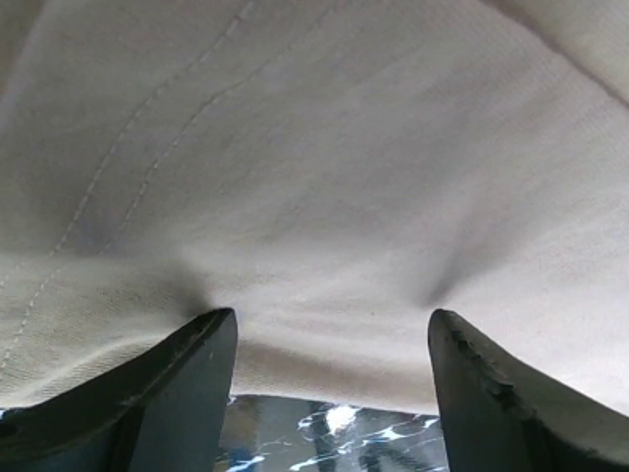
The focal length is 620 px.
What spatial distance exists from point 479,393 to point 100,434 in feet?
0.19

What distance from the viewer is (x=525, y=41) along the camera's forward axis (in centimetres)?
8.8

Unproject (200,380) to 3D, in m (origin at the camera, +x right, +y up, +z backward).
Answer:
(-0.022, -0.028, -0.121)

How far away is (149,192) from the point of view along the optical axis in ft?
0.33

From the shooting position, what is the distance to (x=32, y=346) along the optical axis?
134 millimetres

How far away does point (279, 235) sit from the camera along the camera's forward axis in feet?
0.38

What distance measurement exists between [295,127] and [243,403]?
140mm

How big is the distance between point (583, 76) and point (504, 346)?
0.355ft

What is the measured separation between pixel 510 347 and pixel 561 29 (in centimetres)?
12.2

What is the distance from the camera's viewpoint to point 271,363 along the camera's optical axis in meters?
0.17

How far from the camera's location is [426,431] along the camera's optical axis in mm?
287

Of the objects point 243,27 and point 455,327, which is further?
point 455,327

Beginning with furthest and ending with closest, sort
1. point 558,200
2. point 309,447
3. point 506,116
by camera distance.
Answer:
point 309,447 → point 558,200 → point 506,116

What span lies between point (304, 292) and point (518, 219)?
0.156ft

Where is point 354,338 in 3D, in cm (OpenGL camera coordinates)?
(1.1, -2.7, -16.4)

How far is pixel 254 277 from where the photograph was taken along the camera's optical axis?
12.8cm

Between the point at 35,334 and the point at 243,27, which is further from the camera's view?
the point at 35,334

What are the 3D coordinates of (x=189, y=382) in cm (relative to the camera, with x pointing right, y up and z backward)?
(-2.2, -2.6, -11.2)

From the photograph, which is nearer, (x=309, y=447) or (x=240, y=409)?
(x=240, y=409)

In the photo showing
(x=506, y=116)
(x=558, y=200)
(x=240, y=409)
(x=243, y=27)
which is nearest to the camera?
(x=243, y=27)

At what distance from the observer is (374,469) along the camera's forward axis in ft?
1.14

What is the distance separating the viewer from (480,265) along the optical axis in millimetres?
140

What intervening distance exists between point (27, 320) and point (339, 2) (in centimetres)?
9.1
